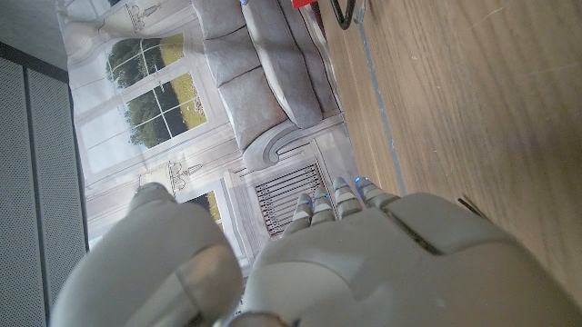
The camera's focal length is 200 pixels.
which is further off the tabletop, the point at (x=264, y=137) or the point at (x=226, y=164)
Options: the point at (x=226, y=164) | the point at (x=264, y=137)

the point at (x=226, y=164)

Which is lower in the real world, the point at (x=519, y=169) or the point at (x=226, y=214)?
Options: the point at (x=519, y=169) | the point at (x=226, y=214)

the point at (x=519, y=169)

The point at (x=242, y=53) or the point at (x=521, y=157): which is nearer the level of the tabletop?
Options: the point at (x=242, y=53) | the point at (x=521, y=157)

the point at (x=521, y=157)

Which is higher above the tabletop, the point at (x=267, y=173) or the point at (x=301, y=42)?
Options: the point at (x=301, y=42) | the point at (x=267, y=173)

the point at (x=267, y=173)

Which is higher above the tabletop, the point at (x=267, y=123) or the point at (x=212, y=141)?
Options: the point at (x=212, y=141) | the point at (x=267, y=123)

the point at (x=212, y=141)

